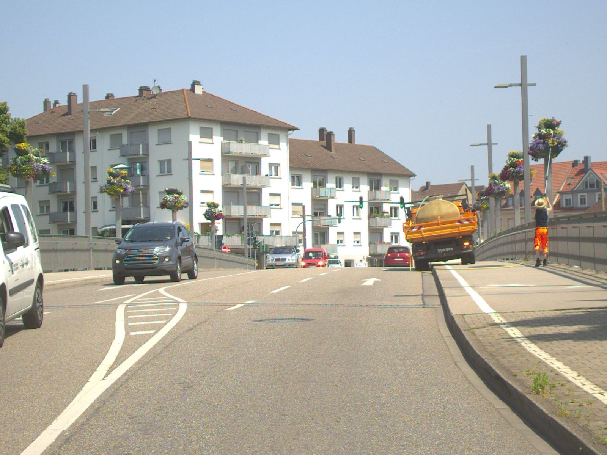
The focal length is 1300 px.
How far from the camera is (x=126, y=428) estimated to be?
28.8 feet

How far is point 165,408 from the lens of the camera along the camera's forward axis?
9.65 meters

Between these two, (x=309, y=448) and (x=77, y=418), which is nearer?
(x=309, y=448)

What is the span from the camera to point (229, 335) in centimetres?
1519

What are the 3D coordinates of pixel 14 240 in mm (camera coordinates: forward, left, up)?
(15018, 3344, -154)

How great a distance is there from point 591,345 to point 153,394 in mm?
4462

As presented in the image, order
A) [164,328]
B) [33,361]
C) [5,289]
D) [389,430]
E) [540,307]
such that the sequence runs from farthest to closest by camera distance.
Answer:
[540,307], [164,328], [5,289], [33,361], [389,430]

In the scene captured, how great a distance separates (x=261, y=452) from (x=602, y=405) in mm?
2472

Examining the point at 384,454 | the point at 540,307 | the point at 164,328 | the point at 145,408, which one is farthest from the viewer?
the point at 540,307

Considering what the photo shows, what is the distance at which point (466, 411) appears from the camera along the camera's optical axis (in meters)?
9.58

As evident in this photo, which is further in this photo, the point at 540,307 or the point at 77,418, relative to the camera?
the point at 540,307

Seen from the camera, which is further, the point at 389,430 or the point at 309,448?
the point at 389,430

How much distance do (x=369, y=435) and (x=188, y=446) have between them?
1196 mm

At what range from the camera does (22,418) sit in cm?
919

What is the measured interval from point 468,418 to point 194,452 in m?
2.30

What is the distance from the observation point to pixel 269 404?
32.7 ft

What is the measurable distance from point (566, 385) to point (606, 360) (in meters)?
1.56

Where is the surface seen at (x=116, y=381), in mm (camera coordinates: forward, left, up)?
(10959, 1578, -1293)

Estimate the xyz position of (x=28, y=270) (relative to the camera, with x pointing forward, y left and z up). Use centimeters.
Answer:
(1521, 323, -50)

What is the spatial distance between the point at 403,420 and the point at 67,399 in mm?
2604

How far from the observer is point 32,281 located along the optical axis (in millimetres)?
15493

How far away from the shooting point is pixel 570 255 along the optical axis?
113ft

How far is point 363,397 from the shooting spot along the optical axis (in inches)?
405
